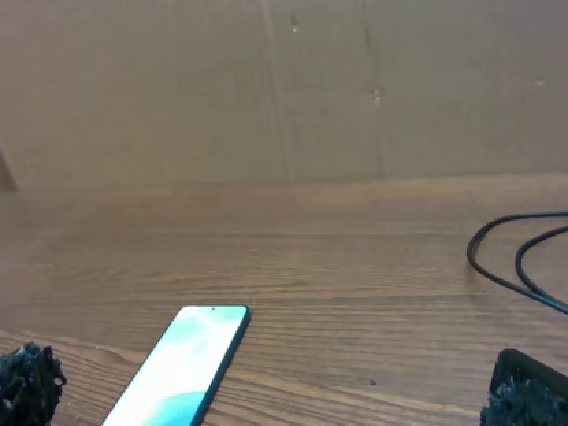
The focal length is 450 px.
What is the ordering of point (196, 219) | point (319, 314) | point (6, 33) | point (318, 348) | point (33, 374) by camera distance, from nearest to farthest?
point (33, 374) → point (318, 348) → point (319, 314) → point (196, 219) → point (6, 33)

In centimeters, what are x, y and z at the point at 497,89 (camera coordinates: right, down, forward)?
(25.6, -14.8, 53.2)

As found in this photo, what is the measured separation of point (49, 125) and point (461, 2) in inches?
29.93

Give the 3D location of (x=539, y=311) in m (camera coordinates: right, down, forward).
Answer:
(0.200, 0.077, 0.348)

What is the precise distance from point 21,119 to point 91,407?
74.8 cm

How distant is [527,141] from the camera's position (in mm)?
544

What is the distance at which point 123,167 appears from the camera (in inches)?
32.74

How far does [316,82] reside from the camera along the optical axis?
61.7cm

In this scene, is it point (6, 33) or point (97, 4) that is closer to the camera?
point (97, 4)

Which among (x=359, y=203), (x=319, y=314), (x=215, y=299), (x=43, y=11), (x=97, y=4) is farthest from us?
(x=43, y=11)

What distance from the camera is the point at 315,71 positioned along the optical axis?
2.002 ft

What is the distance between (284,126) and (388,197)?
0.637ft

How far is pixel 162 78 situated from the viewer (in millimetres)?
714

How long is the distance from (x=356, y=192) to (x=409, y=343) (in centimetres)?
29.7

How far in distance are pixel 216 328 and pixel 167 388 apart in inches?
2.77

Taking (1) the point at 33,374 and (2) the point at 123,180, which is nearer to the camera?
(1) the point at 33,374

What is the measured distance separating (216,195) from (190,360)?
1.237 ft

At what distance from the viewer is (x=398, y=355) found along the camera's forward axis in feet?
1.107

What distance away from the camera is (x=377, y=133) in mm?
614

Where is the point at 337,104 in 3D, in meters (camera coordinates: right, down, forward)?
(0.074, -0.151, 0.619)

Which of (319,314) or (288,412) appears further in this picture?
(319,314)

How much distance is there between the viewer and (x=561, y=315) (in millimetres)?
339

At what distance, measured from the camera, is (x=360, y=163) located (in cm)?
64.3
